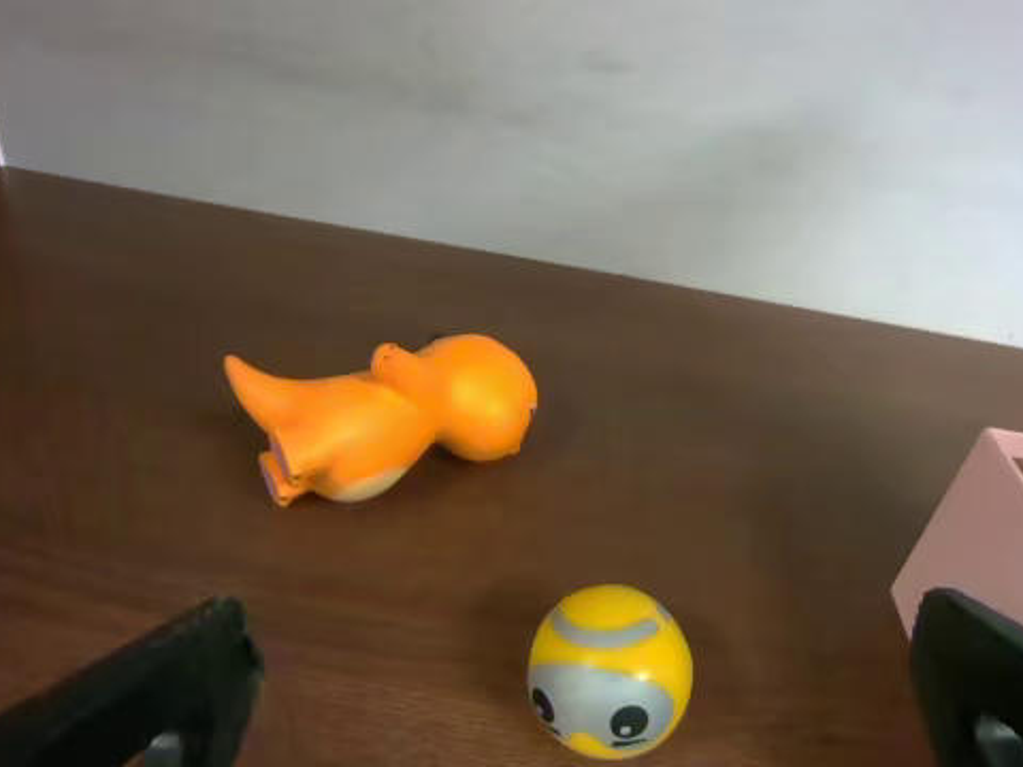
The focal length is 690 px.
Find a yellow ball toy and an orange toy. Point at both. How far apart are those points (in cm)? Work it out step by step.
Yellow ball toy: pixel (610, 670), depth ≈ 22.5 cm
Orange toy: pixel (354, 425), depth ≈ 30.6 cm
Difference in the image plane ≈ 13.4 cm
Depth difference = 30.6 - 22.5 = 8.1 cm
Distance = √(difference in the image plane² + depth difference²) = √(13.4² + 8.1²) = 15.7 cm
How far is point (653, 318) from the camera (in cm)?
56.5
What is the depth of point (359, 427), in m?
0.307
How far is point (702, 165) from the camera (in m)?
0.576
